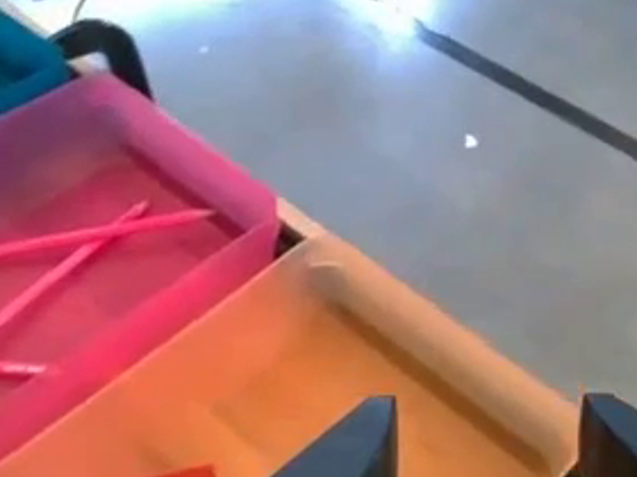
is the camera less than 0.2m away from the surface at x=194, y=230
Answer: No.
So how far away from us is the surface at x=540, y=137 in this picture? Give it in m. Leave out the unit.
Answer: 1.91
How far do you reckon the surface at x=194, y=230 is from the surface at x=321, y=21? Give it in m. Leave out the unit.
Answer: 1.92
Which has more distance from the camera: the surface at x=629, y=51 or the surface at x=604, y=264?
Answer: surface at x=629, y=51
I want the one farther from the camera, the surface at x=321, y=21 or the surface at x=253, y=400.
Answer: surface at x=321, y=21
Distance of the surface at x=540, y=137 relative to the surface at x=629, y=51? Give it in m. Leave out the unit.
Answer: 0.54
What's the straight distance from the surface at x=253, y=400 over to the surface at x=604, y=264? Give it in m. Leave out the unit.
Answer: 1.36
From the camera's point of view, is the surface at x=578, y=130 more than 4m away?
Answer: No.
